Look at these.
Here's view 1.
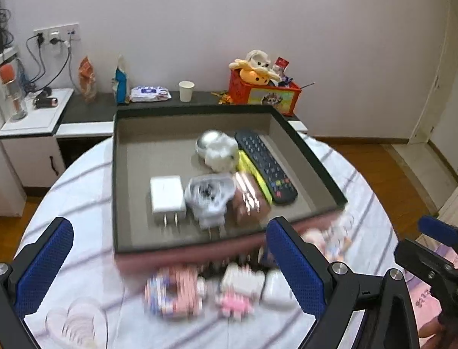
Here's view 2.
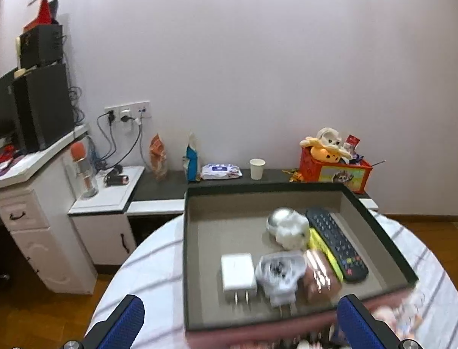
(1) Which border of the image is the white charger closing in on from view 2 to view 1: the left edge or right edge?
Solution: Left edge
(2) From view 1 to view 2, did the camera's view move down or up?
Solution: Up
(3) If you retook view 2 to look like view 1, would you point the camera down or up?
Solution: Down
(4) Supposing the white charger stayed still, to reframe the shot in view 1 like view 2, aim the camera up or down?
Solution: Up
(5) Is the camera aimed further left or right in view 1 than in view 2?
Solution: Right
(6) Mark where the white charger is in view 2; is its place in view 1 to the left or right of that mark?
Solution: Left
